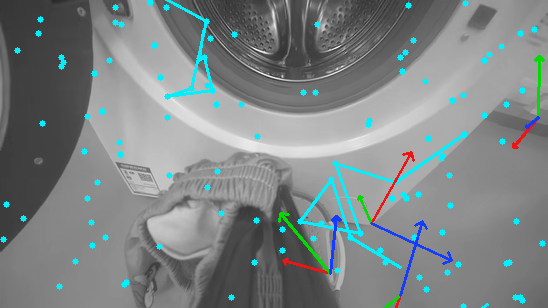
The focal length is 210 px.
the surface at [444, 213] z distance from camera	59 centimeters
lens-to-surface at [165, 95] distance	29 centimeters
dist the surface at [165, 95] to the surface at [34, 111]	14 centimeters
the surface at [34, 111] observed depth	17 centimeters
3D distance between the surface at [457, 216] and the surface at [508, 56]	55 centimeters
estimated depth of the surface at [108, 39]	24 centimeters
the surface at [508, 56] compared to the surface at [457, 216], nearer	the surface at [508, 56]
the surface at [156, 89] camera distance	28 centimeters
